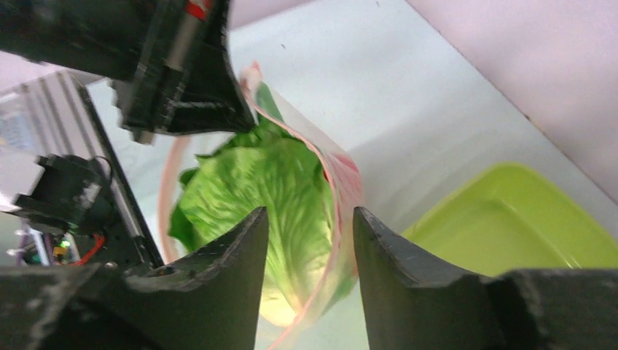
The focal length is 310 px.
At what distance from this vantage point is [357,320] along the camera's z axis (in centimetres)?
44.7

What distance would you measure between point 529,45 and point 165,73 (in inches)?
25.50

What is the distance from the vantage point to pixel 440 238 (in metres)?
0.502

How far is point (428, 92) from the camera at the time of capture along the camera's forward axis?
62.9 cm

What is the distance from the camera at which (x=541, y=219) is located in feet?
1.660

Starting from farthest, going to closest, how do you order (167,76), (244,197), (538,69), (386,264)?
(538,69) → (244,197) → (167,76) → (386,264)

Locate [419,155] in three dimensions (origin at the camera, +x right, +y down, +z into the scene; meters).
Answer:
(0.195, -0.038, 0.566)

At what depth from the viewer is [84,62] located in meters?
0.147

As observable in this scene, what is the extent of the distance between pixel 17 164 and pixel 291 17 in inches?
22.12

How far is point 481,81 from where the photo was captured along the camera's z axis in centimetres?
65.5

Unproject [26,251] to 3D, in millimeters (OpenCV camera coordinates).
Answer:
(-414, 110, 451)

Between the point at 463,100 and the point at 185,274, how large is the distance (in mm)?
675

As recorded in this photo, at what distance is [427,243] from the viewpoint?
495 millimetres

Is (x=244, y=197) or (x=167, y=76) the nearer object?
(x=167, y=76)

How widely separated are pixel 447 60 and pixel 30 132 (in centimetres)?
80.6

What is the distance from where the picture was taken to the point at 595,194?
56.3 cm

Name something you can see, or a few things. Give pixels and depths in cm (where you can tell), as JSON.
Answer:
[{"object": "lettuce", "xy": [269, 190], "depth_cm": 21.4}, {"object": "zipper", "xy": [331, 181]}]

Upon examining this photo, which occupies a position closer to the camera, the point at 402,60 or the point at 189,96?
the point at 189,96
